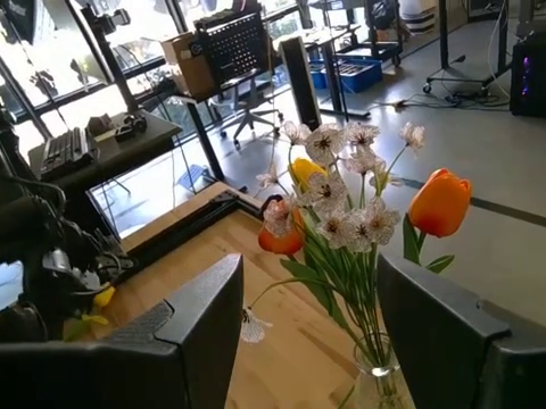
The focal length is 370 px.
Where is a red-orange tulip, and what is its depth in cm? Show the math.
Pixel: (440, 202)
Edges: (426, 232), (454, 176)
Apparent size = √((454 - 426)² + (232 - 176)²) = 63 px
Physical size ≈ 4.0 cm
Depth = focal length × physical size / apparent size = 370 × 4.0 / 63 = 23.5 cm
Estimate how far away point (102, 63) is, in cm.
101.2
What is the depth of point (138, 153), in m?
1.121
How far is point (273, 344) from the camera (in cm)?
56.8
